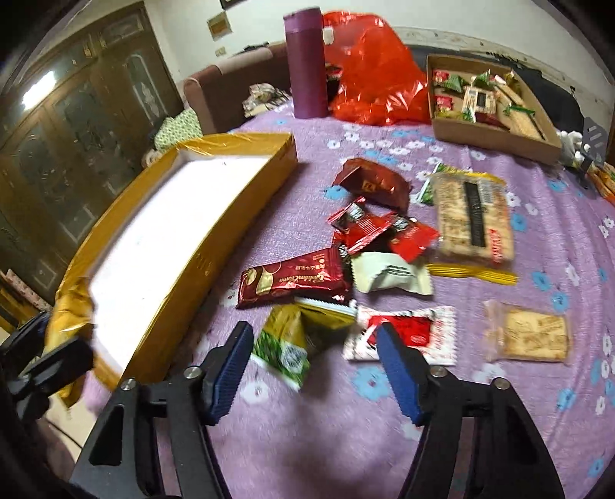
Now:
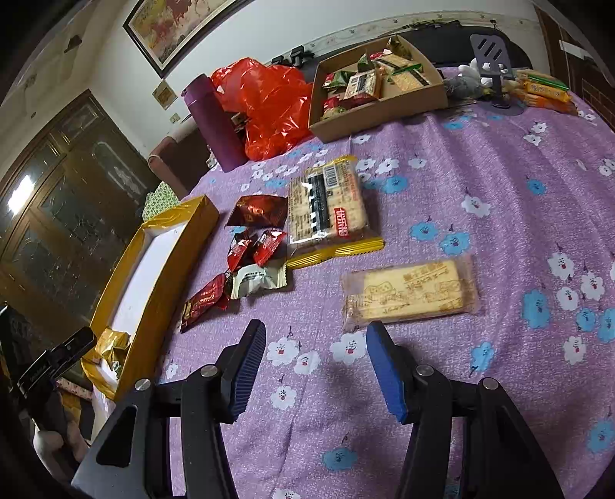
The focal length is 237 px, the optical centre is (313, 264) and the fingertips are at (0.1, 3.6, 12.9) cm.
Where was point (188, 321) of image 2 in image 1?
[261, 297]
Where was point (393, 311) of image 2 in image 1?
[530, 351]
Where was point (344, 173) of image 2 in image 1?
[498, 196]
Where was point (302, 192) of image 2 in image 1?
[456, 193]
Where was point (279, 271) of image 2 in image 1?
[420, 273]
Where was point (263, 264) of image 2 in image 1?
[412, 260]
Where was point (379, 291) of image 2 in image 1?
[523, 329]
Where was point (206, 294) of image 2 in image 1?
[306, 269]
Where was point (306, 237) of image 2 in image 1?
[460, 247]
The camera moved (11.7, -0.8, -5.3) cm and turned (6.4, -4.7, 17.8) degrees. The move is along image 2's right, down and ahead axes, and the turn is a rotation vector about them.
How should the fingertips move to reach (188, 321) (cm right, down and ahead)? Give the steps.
Same point in image 1: (261, 297)
Lens distortion: too large to triangulate
Estimated depth: about 21.7 cm
Right of the camera: about -13.0 cm
Down from the camera: about 5.9 cm
From the fingertips = (right, down, depth) - fingertips = (-13.0, 5.9, 21.7) - (0.1, 3.6, 12.9) = (-13.1, 2.3, 8.8) cm
Between the fingers? no
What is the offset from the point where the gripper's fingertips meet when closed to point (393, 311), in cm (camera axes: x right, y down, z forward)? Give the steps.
Same point in image 1: (530, 351)
Lens distortion: too large to triangulate
Estimated depth: about 13.5 cm
Right of the camera: about 4.8 cm
Down from the camera: about 2.8 cm
From the fingertips = (right, down, depth) - fingertips = (4.8, 2.8, 13.5) - (0.1, 3.6, 12.9) = (4.7, -0.8, 0.6) cm
Between the fingers? maybe
